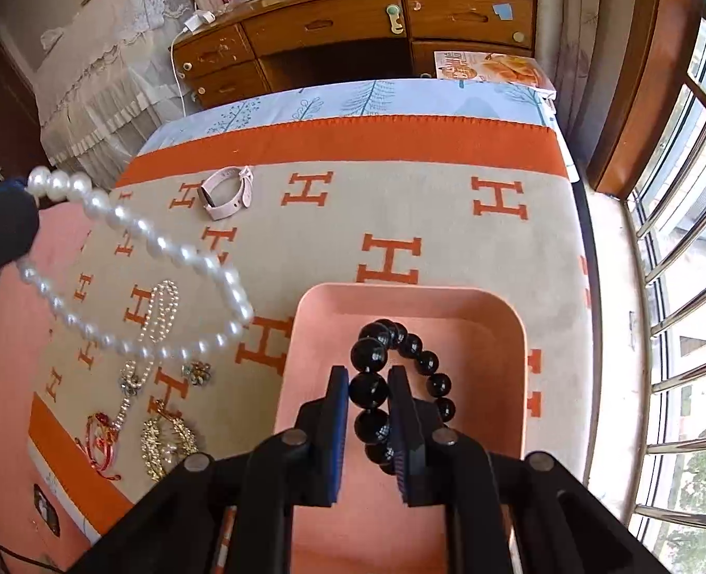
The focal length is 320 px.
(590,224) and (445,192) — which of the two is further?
(590,224)

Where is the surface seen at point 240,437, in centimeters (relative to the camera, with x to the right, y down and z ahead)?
(-8.3, 10.8, 20.3)

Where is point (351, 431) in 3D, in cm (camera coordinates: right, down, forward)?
(-0.2, 9.0, 18.4)

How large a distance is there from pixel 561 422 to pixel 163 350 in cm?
32.4

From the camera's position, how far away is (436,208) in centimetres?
24.9

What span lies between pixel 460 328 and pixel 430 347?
2.3 cm

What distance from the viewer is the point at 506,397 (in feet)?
0.517

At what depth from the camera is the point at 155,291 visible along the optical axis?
0.945 ft

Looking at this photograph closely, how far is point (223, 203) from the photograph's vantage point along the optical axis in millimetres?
316

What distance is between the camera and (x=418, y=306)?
19.1cm

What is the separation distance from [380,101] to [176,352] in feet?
1.164

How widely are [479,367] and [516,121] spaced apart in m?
0.268

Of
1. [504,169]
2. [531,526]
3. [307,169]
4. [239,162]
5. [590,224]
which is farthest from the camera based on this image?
[590,224]

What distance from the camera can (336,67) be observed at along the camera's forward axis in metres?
0.901

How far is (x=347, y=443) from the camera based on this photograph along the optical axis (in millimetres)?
183

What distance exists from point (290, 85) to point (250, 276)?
1020mm

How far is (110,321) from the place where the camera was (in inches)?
11.46

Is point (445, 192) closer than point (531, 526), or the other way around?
point (531, 526)

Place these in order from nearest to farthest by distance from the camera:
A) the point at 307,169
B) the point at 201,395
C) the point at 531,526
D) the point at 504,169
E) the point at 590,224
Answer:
1. the point at 531,526
2. the point at 201,395
3. the point at 504,169
4. the point at 307,169
5. the point at 590,224

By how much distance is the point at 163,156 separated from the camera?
422 mm

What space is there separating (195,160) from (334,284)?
0.335m

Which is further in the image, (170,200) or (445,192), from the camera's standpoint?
(170,200)

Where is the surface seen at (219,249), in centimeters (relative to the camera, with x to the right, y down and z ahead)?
(-12.9, -3.6, 28.8)
